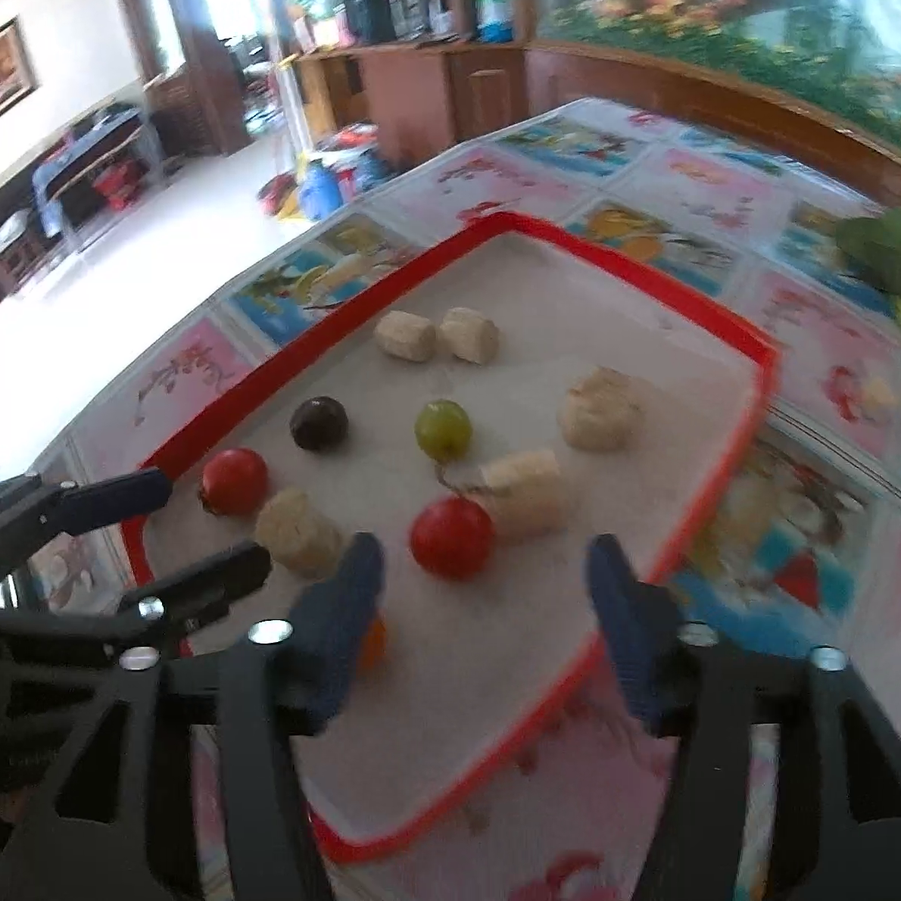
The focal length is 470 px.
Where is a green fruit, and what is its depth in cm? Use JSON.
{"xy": [443, 424], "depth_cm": 19.8}
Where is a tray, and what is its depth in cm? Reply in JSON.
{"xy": [484, 656], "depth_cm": 15.9}
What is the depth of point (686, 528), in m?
0.155
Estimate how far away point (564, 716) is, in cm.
14.5
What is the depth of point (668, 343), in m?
0.243
